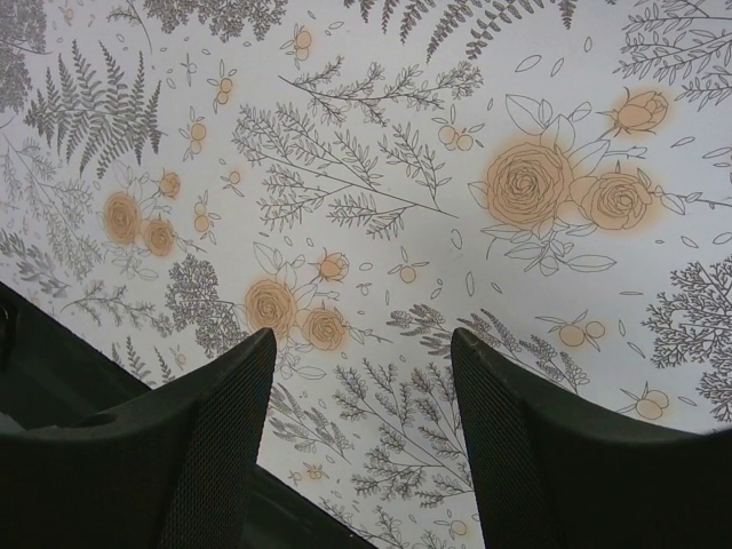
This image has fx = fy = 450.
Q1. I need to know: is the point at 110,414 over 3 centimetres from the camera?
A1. yes

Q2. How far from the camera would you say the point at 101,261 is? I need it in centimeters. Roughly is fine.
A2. 35 centimetres

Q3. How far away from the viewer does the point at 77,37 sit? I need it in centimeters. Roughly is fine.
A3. 34 centimetres

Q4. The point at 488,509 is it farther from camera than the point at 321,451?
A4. no

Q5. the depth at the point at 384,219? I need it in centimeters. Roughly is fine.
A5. 25 centimetres

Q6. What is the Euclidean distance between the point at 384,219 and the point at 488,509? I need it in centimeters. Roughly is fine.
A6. 17 centimetres

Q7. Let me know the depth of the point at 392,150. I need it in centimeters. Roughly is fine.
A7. 25 centimetres

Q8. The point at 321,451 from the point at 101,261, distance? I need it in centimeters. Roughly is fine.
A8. 23 centimetres

